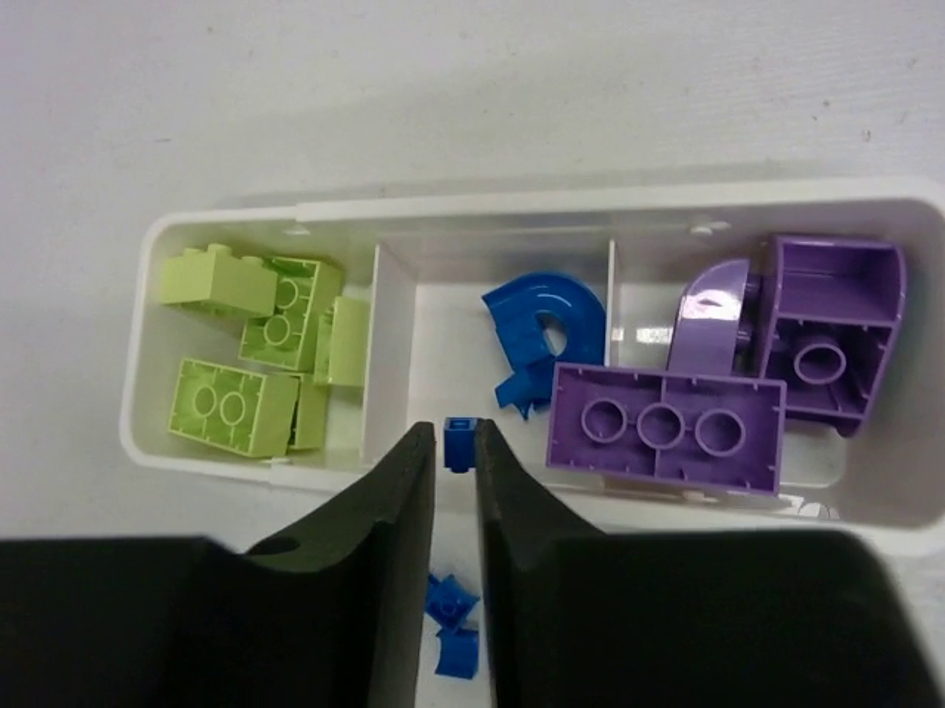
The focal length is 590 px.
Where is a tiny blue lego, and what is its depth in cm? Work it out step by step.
Pixel: (458, 645)
Endpoints: (456, 632), (456, 676)
Apparent span = 676 - 632 = 44 px
Actual span ≈ 1.7 cm
Depth = focal length * actual span / apparent span = 590 * 1.7 / 44 = 22.8 cm
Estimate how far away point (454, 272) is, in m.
0.243
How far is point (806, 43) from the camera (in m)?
0.222
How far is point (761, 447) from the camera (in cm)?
15.8
